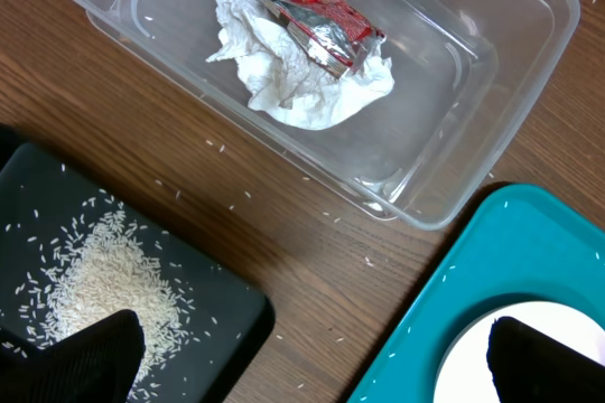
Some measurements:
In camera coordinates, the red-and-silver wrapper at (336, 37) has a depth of 10.5 inches.
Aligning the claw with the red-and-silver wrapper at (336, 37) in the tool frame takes 0.6 inches right and 2.5 inches up.
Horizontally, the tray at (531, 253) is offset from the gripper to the right.
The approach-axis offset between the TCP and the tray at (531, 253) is 8.6 inches.
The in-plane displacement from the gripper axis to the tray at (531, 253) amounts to 8.1 inches right and 4.9 inches down.
